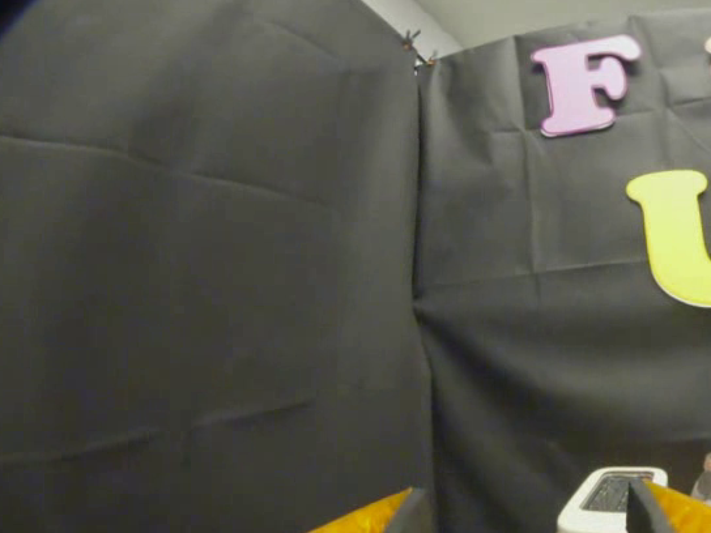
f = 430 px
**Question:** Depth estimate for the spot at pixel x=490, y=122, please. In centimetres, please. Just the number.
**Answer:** 103.2

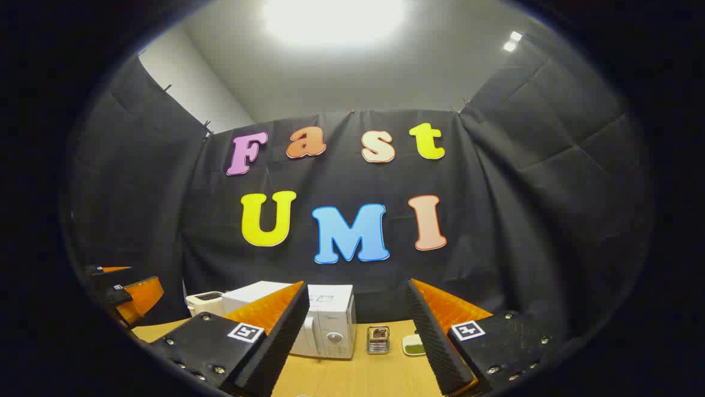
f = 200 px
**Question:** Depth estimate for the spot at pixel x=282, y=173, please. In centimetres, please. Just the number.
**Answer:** 99.4

